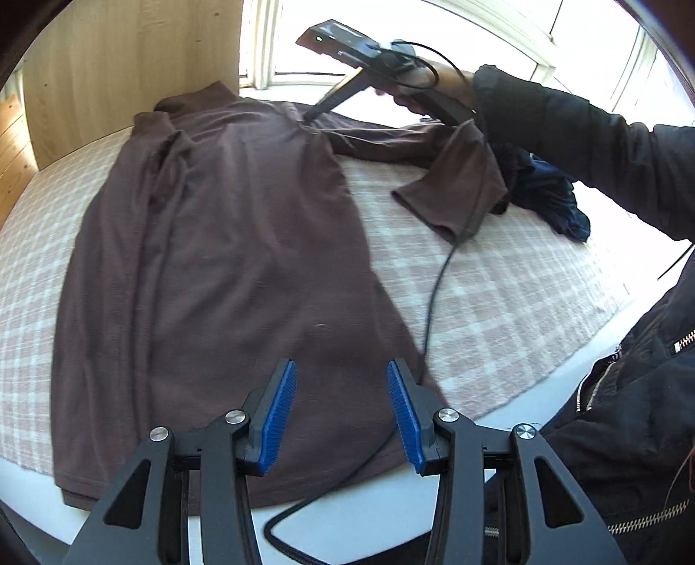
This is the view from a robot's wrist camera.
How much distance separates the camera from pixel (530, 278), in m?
0.311 metres

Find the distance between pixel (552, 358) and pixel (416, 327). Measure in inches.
7.9 inches

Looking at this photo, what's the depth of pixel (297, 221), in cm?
27.2 centimetres

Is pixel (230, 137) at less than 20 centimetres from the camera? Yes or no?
no

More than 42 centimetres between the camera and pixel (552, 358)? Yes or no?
no

